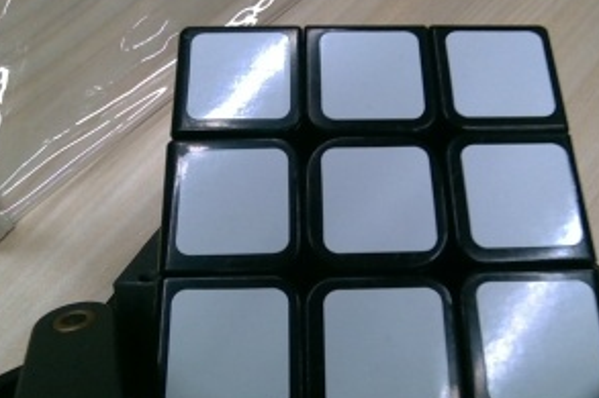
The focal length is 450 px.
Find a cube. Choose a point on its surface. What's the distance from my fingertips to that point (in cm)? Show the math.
Where the fingertips would meet: at (344, 244), depth: about 11.4 cm
Cube: at (383, 382), depth: about 5.8 cm
Ahead = object depth - fingertip depth = 5.8 - 11.4 = -5.6 cm
Right of the fingertips: about 0.0 cm
Down from the fingertips: about 1.5 cm
Distance = sqrt(ahead^2 + right^2 + down^2) = sqrt((-5.6)^2 + 0.0^2 + 1.5^2) = 5.8 cm
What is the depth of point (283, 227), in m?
0.07
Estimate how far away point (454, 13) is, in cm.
17.9
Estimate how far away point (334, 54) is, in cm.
7.4
